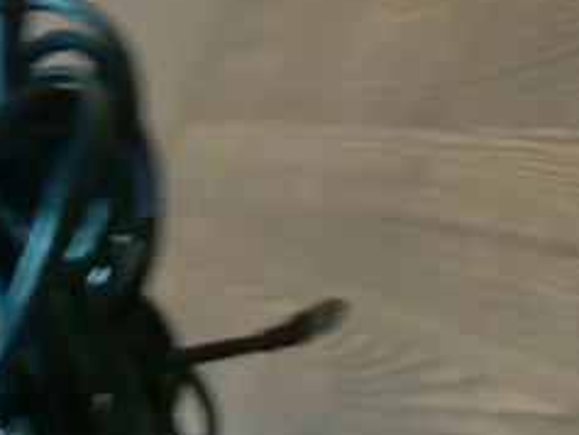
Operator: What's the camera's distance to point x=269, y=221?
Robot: Around 0.763 m
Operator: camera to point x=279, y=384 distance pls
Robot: Around 0.647 m
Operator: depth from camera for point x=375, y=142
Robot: Around 0.666 m
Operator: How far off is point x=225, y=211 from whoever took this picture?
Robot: Around 0.850 m
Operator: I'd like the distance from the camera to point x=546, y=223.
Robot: Around 0.474 m
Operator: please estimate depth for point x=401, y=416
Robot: Around 0.517 m
